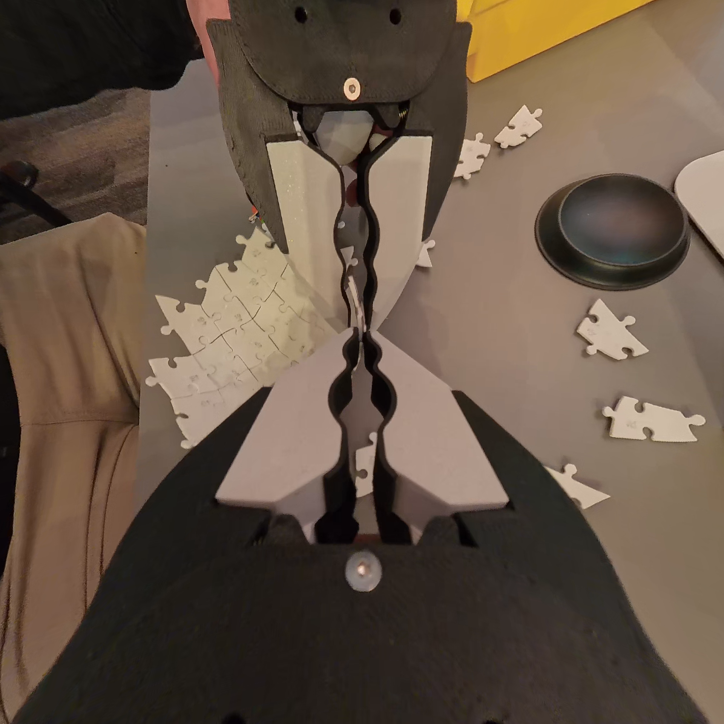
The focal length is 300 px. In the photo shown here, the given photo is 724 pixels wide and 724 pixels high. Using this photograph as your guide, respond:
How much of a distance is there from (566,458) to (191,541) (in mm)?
189

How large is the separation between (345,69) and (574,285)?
0.598ft

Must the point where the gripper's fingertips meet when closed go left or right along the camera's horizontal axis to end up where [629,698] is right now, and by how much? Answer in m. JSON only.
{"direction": "right", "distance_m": 0.033}

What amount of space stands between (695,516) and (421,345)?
0.166 meters

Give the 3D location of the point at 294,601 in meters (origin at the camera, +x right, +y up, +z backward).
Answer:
(-0.010, -0.036, -0.046)

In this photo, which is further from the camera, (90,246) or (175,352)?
(90,246)

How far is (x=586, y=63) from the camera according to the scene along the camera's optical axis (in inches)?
10.00

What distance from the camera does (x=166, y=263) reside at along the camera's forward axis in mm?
262

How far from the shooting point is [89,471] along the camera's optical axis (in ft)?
0.835

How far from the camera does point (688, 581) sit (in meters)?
0.148

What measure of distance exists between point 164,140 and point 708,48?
1.575 feet

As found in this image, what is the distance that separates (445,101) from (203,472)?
150 mm

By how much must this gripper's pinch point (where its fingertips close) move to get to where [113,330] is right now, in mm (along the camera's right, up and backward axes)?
(-251, 17, -153)

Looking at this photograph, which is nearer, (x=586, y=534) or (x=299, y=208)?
(x=586, y=534)

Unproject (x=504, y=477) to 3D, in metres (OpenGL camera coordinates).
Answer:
(0.032, -0.026, -0.069)

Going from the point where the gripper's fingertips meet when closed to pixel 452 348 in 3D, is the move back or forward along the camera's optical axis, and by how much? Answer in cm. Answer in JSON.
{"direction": "forward", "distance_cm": 5.0}

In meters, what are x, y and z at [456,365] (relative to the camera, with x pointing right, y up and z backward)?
(0.062, -0.003, -0.198)

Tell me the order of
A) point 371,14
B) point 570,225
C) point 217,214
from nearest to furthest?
point 371,14 < point 570,225 < point 217,214

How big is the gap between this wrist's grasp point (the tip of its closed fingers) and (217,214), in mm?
210

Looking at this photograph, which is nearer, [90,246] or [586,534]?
[586,534]

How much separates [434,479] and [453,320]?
156mm

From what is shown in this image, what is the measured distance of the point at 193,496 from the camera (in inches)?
2.53

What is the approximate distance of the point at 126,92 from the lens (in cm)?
155.2

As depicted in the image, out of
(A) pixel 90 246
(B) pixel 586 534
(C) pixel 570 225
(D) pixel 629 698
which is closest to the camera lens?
(D) pixel 629 698

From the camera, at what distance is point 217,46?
98 mm

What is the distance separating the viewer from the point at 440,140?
12.3cm

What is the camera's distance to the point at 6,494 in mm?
219
